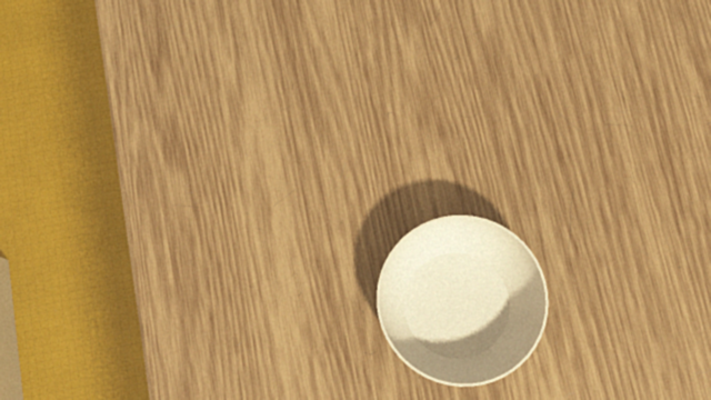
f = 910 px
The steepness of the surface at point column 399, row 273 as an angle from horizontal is 52 degrees.
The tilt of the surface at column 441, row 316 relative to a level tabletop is 0 degrees.
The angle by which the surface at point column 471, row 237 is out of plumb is 35 degrees.
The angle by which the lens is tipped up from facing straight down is 13 degrees.
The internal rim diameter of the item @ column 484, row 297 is 3.1 in.
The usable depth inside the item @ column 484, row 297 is 1.0 in.
